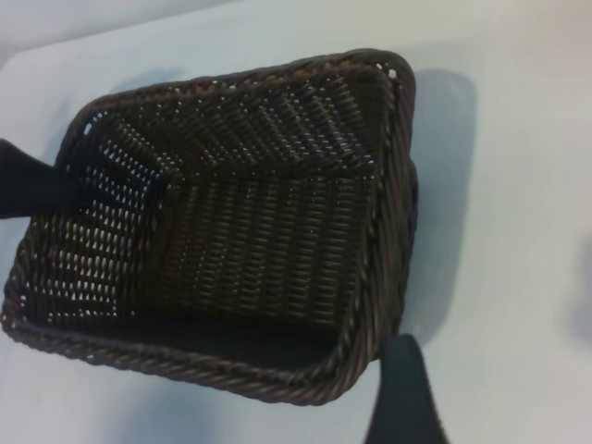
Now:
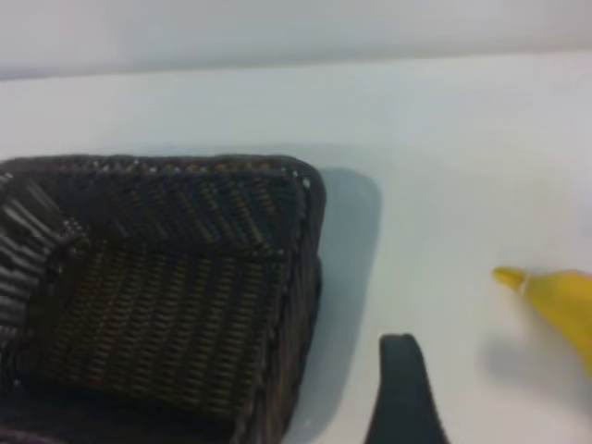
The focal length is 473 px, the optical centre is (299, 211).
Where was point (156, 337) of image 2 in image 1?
[257, 258]
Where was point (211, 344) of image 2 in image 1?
[310, 261]
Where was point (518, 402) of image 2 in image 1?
out of view
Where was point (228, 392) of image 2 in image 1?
[332, 304]
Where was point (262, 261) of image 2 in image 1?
[353, 176]
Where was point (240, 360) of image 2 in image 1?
[341, 274]
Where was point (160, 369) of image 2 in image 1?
[264, 288]
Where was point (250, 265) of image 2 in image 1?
[341, 182]
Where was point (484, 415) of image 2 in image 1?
out of view
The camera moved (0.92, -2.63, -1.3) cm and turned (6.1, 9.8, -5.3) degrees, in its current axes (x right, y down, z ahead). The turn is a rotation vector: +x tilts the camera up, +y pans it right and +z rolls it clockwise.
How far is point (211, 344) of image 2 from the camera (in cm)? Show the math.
Match in image 1: (310, 261)
Lens distortion: small
Corrected for the turn = (310, 261) rotated by (-6.1, -9.8, 5.3) degrees = (221, 311)
Disparity in y = 311 − 344 = -33 px
Pixels from centre = 311 − 211 = 100 px
Depth = (focal length × move down − pixels from centre × move ahead) ÷ disparity = (473 × (-2.63) − 100 × (-1.3)) ÷ (-33) = (-1243.99 − (-130)) ÷ (-33) = -1113.99 ÷ (-33) = 33.8 cm
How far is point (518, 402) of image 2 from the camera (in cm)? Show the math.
Match in image 1: out of view, so can't triangulate
Estimated depth ≈ 27.9 cm
